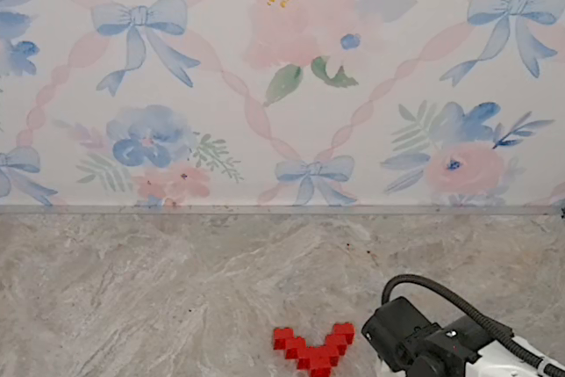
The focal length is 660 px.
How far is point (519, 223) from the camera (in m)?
1.22
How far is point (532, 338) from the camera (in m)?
1.06
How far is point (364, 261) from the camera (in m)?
1.16
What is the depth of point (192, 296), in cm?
111.1
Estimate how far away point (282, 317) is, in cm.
108.2
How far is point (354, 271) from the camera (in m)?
1.15
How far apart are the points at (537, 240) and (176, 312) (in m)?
0.67
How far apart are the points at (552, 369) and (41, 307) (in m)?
0.80
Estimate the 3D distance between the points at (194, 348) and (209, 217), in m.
0.29
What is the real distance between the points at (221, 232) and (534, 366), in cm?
70.6
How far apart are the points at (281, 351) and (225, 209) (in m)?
0.35
